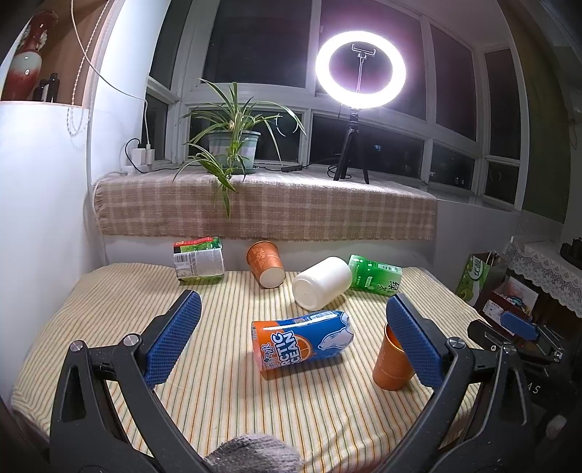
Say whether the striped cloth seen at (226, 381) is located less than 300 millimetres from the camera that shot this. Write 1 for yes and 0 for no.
1
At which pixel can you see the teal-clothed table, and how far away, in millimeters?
can't see any teal-clothed table
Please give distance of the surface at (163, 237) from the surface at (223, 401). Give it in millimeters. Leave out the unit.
402
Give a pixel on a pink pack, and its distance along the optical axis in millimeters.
no pink pack in this image
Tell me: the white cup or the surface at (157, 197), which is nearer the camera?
white cup
